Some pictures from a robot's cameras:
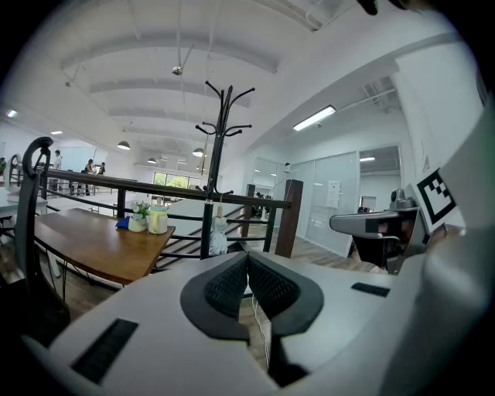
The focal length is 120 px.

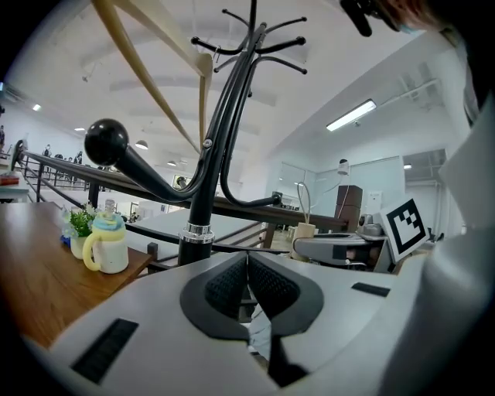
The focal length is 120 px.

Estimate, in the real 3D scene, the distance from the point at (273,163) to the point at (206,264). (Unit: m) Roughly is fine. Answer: Straight line: 3.4 m.
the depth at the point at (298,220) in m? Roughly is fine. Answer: 0.6 m from the camera.
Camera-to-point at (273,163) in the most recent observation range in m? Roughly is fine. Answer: 3.2 m from the camera.
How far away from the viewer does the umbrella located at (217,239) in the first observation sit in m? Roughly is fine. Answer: About 0.6 m from the camera.
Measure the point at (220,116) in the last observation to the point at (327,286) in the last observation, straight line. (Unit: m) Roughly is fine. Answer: Somewhere around 0.2 m.
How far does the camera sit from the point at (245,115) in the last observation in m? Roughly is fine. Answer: 3.3 m, roughly.
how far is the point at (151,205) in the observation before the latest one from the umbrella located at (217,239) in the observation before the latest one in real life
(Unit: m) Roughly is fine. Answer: Best guess: 0.5 m.
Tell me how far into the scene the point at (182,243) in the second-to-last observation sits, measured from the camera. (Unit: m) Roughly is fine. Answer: Its depth is about 2.3 m.
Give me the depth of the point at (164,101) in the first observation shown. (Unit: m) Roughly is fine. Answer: It's roughly 2.5 m from the lens.
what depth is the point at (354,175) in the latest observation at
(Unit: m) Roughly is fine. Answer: Close to 2.2 m.
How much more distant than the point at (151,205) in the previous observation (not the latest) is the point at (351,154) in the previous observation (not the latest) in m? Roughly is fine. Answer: Around 1.5 m, I think.
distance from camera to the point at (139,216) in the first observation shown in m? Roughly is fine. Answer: 0.5 m.
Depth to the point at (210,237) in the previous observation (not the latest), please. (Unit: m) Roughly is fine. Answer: The depth is 0.6 m.
